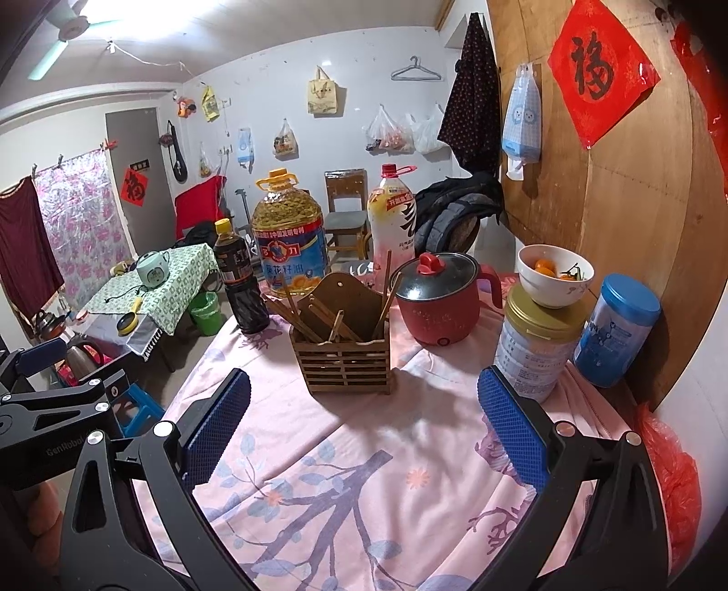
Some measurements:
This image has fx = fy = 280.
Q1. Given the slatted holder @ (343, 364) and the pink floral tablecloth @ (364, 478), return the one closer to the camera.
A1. the pink floral tablecloth

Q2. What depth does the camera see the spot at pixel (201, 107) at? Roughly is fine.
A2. about 2068 millimetres

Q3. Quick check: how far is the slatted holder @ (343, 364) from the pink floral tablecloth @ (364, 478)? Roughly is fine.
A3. about 176 millimetres

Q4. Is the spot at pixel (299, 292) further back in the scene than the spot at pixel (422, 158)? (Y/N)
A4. N

